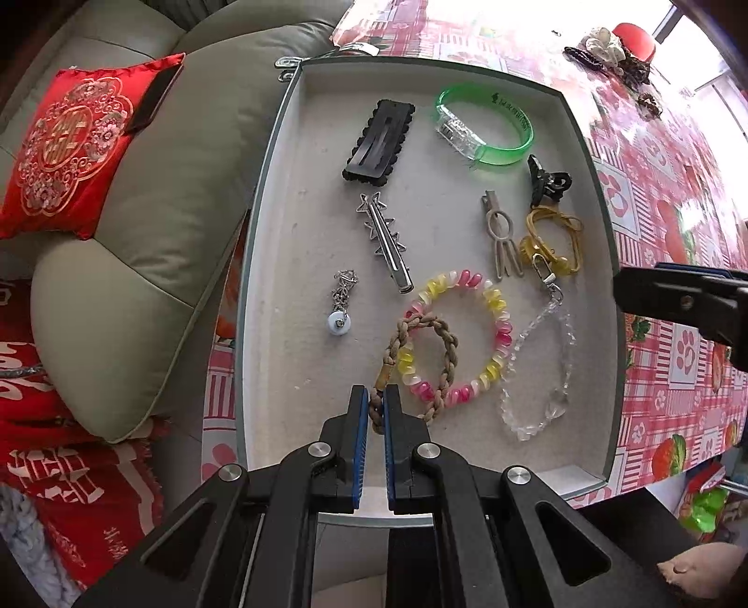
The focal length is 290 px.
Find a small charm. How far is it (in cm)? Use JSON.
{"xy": [341, 304], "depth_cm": 15.6}
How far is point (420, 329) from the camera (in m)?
0.154
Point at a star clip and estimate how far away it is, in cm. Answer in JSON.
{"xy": [386, 241], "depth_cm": 15.5}
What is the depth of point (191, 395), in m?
0.370
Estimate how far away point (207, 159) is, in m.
0.288
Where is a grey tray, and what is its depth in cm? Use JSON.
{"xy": [583, 156], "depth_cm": 14.3}
